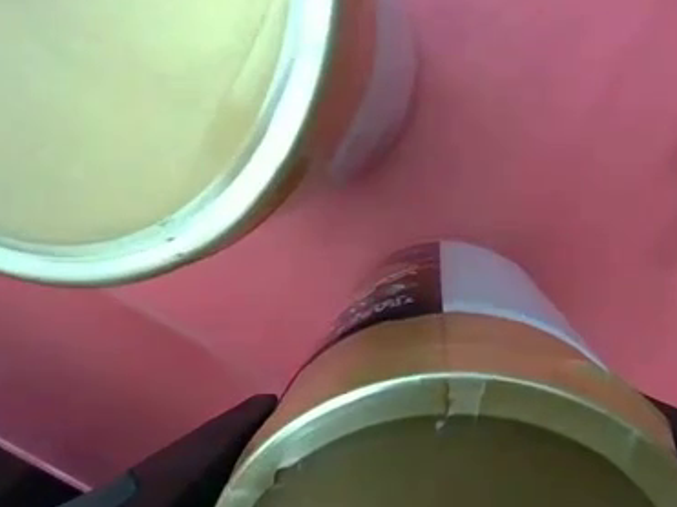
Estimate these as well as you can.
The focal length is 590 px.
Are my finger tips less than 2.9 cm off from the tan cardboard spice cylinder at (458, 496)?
No

